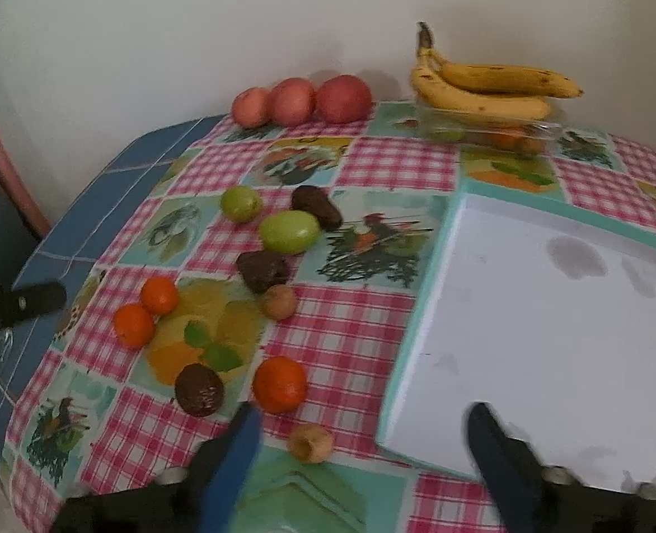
(1) Taking point <203, 508> as the reference, how far behind it is point <637, 393> in depth? (in cm) Roughly is fine. Just the number.
Solution: 9
(2) how far apart point <203, 508> and point <482, 293>
(in cm) Roughly is fine. Just the number.
Solution: 23
(3) What's the depth to point <529, 175>? (in cm) Roughly is fine. Just the number.
Solution: 32
(4) As seen in the photo, which lies farther from the camera: point <170, 445> or point <309, 93>?
Solution: point <309, 93>
